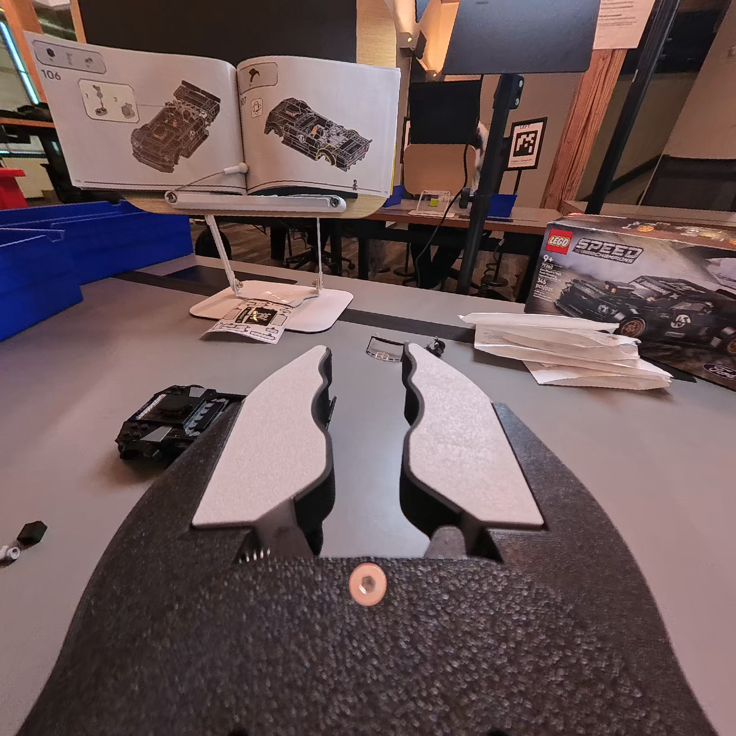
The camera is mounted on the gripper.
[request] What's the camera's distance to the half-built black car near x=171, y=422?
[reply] Looks like 236 millimeters.
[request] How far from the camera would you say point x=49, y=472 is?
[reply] It's about 229 millimeters away.
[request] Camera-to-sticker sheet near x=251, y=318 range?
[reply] 429 millimeters.
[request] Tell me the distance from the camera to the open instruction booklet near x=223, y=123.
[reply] Approximately 345 millimeters.
